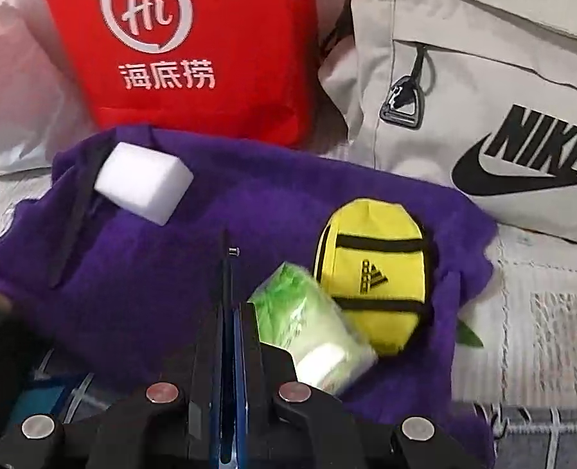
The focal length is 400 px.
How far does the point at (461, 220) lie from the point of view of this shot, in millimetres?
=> 261
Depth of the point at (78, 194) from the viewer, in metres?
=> 0.315
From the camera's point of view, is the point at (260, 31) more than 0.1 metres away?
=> yes
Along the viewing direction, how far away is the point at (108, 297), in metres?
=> 0.264
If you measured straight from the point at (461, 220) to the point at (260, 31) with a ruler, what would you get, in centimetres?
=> 19.9
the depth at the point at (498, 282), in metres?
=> 0.263
